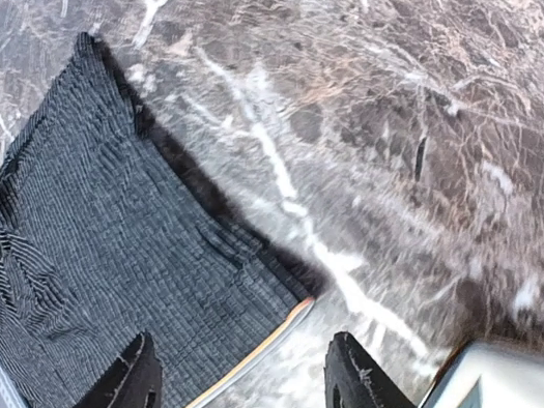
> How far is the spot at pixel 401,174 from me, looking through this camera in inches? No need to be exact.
5
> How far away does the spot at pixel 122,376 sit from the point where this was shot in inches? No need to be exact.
3
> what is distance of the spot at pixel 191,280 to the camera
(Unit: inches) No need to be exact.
7
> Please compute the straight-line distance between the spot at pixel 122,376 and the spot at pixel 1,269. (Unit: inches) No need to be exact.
12
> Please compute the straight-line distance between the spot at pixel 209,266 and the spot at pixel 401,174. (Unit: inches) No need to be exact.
4
